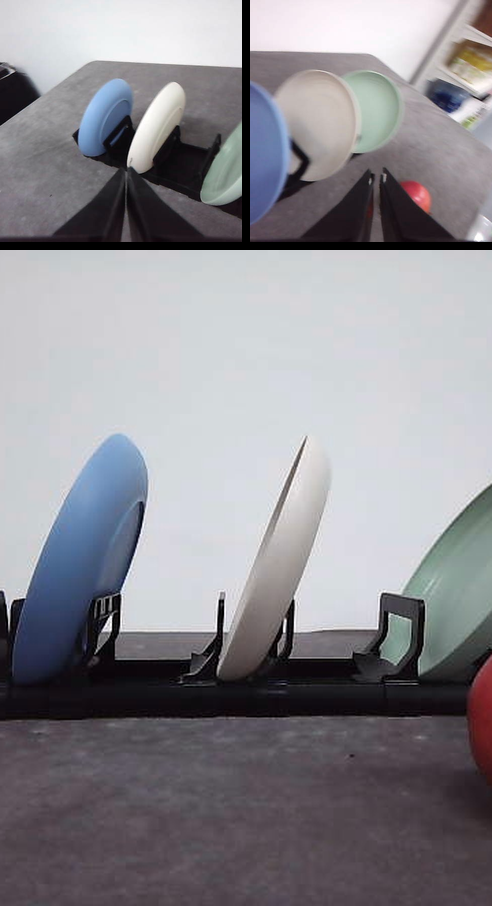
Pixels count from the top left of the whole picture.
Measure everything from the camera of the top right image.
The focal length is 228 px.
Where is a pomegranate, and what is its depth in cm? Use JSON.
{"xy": [416, 194], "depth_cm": 45.7}
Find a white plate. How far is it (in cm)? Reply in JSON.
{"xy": [317, 122], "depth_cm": 45.0}
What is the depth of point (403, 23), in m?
1.233
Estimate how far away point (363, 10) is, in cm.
96.3
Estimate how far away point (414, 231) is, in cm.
7.1
